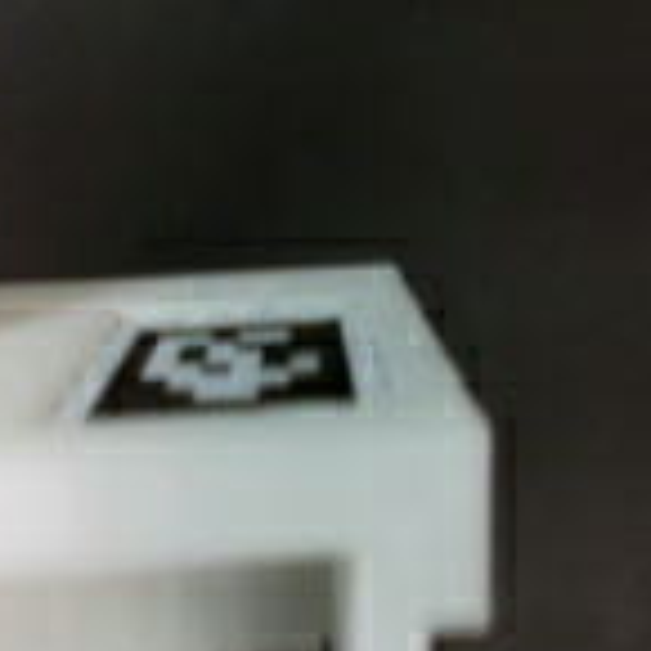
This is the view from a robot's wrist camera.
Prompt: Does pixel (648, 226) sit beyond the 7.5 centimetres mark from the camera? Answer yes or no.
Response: Yes

